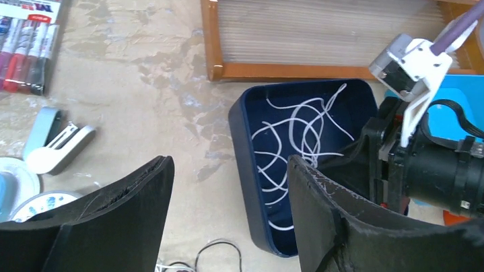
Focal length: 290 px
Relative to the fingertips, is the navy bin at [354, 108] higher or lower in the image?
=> higher
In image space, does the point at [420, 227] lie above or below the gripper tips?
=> below
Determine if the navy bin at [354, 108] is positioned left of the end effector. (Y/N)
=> N
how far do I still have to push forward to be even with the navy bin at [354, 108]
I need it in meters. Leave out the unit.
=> 0.201
